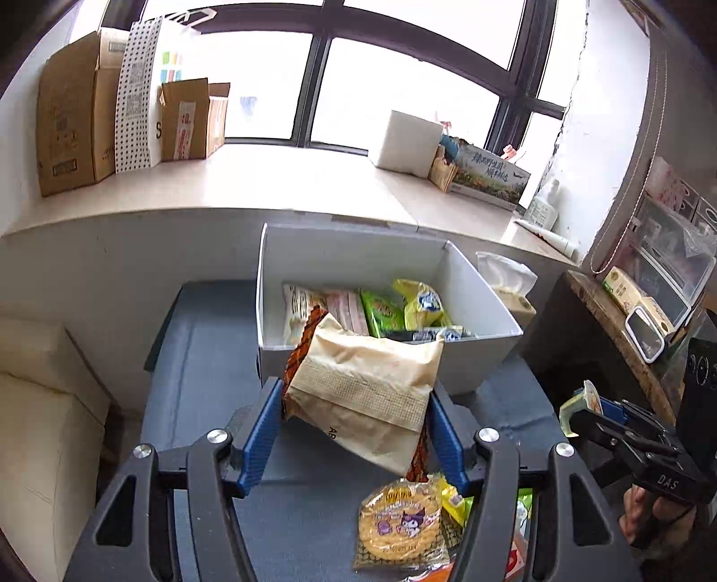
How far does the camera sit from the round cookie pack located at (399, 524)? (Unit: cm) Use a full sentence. From the lens, the round cookie pack located at (399, 524) is about 19.3 centimetres away.
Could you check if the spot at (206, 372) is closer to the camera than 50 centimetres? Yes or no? Yes
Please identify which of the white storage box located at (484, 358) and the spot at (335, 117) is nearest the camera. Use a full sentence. Checking the white storage box located at (484, 358) against the spot at (335, 117), the one with less depth is the white storage box located at (484, 358).
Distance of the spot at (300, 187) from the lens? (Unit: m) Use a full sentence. The spot at (300, 187) is at a depth of 0.448 metres.
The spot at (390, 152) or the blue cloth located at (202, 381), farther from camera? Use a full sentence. Measured from the camera, the farther of the spot at (390, 152) and the blue cloth located at (202, 381) is the spot at (390, 152).
